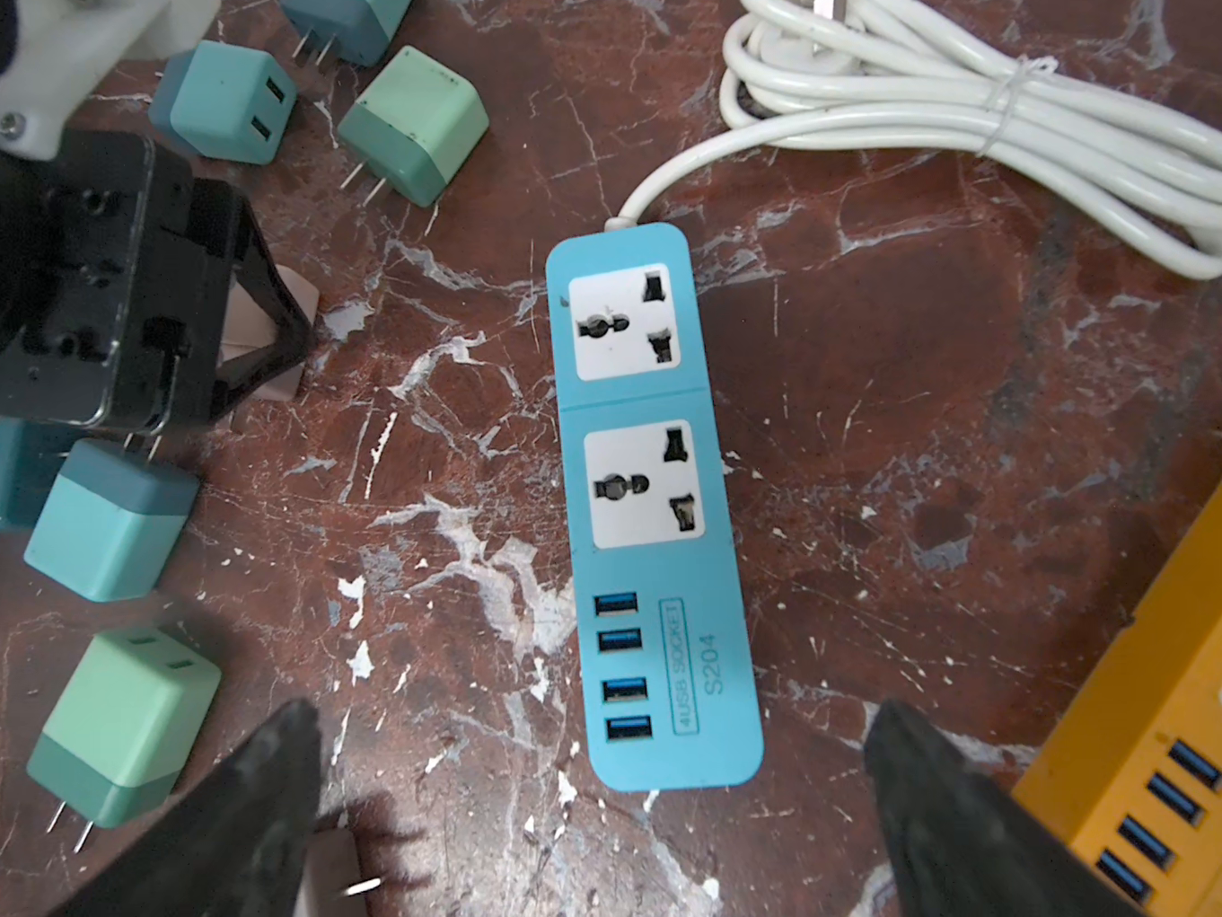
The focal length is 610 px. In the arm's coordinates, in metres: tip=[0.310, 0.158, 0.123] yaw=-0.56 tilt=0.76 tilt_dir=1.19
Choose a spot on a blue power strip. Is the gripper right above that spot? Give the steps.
Blue power strip: pixel (666, 664)
Where the gripper would land: (641, 656)
Error right in the picture ≈ 0.008 m
Error up in the picture ≈ -0.001 m
Picture right, in the arm's axes = (cos(yaw), sin(yaw)) = (cos(-0.56), sin(-0.56)) = (0.847, -0.531)
Picture up, in the arm's axes = (-sin(yaw), cos(yaw)) = (0.531, 0.847)
Move = error right × picture right + error up × picture up = 0.008 × (0.847, -0.531) + (-0.001) × (0.531, 0.847) = (0.006, -0.005) m
New position = tip + move = (0.310, 0.158) + (0.006, -0.005) = (0.316, 0.153) m
Distance to move = √(0.006² + (-0.005)²) = 0.008 m
Lined up (within 0.02 m)? 0.008 < 0.02, so yes
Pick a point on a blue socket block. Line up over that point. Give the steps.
Blue socket block: pixel (116, 510)
Where the gripper would land: (641, 656)
Error right in the picture ≈ -0.189 m
Error up in the picture ≈ 0.041 m
Picture right, in the arm's axes = (cos(yaw), sin(yaw)) = (cos(-0.56), sin(-0.56)) = (0.847, -0.531)
Picture up, in the arm's axes = (-sin(yaw), cos(yaw)) = (0.531, 0.847)
Move = error right × picture right + error up × picture up = -0.189 × (0.847, -0.531) + 0.041 × (0.531, 0.847) = (-0.138, 0.135) m
New position = tip + move = (0.310, 0.158) + (-0.138, 0.135) = (0.172, 0.293) m
Distance to move = √((-0.138)² + 0.135²) = 0.193 m
Lined up already (within 0.02 m)? 0.193 ≥ 0.02, so no
